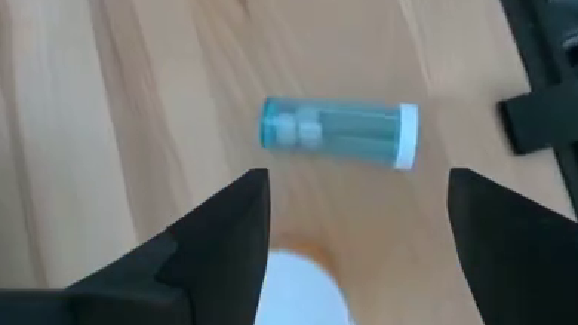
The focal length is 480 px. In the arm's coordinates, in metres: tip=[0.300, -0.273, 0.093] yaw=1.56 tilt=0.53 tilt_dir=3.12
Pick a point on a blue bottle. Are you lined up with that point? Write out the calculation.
Blue bottle: pixel (359, 131)
Spot straight below the gripper: (340, 195)
Gap right in the image: about 0.007 m
Gap up in the image: about 0.025 m
Image right, in the arm's axes = (cos(yaw), sin(yaw)) = (cos(1.56), sin(1.56)) = (0.011, 1.000)
Image up, in the arm's axes = (-sin(yaw), cos(yaw)) = (-1.000, 0.011)
Move = gap right * image right + gap up * image up = 0.007 * (0.011, 1.000) + 0.025 * (-1.000, 0.011) = (-0.025, 0.007) m
New position = tip + move = (0.300, -0.273) + (-0.025, 0.007) = (0.275, -0.266) m
Distance to move = sqrt((-0.025)^2 + 0.007^2) = 0.026 m
Lined up (within 0.02 m)? 0.026 >= 0.02, so no
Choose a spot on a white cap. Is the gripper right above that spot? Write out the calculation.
White cap: pixel (408, 141)
Spot straight below the gripper: (340, 195)
Gap right in the image: about 0.025 m
Gap up in the image: about 0.020 m
Image right, in the arm's axes = (cos(yaw), sin(yaw)) = (cos(1.56), sin(1.56)) = (0.011, 1.000)
Image up, in the arm's axes = (-sin(yaw), cos(yaw)) = (-1.000, 0.011)
Move = gap right * image right + gap up * image up = 0.025 * (0.011, 1.000) + 0.020 * (-1.000, 0.011) = (-0.020, 0.025) m
New position = tip + move = (0.300, -0.273) + (-0.020, 0.025) = (0.280, -0.248) m
Distance to move = sqrt((-0.020)^2 + 0.025^2) = 0.032 m
Lined up (within 0.02 m)? 0.032 >= 0.02, so no
